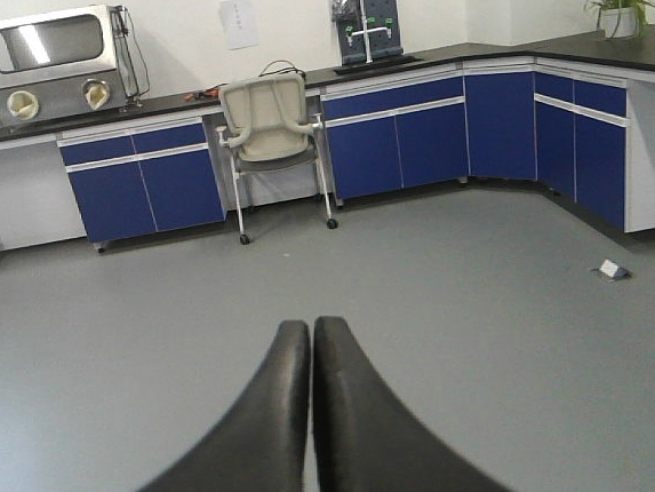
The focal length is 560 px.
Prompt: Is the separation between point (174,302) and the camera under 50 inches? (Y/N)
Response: N

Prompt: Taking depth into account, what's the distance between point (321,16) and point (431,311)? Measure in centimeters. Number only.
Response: 223.4

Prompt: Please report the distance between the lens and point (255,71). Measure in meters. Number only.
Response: 3.600

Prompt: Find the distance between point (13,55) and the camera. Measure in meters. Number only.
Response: 3.026

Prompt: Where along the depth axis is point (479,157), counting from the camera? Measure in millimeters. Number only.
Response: 3181

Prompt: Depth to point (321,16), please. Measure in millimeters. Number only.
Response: 3509

